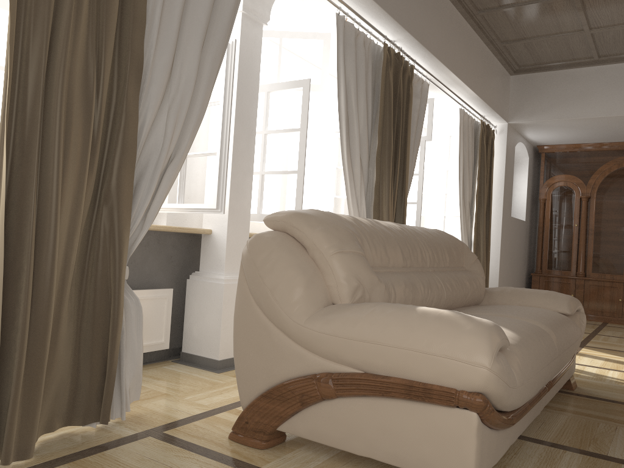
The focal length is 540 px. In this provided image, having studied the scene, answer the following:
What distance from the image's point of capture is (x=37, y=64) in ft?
5.70

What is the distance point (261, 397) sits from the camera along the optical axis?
1.95 meters

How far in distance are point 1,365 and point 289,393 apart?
0.93 metres

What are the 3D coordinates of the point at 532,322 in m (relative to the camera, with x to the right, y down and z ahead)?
(1.01, 0.40, 2.48)

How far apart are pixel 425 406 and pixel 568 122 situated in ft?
17.8

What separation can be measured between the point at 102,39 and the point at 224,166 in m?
0.99

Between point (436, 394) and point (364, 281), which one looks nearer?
point (436, 394)

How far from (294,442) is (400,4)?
9.78 ft

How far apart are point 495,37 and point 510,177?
182 centimetres

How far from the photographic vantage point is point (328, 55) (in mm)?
3743

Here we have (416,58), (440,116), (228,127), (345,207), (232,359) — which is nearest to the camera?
(228,127)

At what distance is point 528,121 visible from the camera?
20.2 feet

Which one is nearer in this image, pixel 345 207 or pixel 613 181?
pixel 345 207

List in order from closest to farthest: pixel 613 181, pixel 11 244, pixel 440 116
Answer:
pixel 11 244, pixel 440 116, pixel 613 181

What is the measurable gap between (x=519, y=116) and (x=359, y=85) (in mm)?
3284

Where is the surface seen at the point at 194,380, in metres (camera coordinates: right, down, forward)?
(-0.61, 0.77, 2.83)

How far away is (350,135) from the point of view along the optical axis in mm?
3619

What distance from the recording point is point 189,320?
3.20 m

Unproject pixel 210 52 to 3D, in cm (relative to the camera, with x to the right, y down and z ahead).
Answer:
(-46, -83, 247)

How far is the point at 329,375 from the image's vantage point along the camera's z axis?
1.81 meters

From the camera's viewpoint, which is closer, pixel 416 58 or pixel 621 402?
pixel 621 402

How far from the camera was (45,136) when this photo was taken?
1778 mm

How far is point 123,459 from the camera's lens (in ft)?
5.88
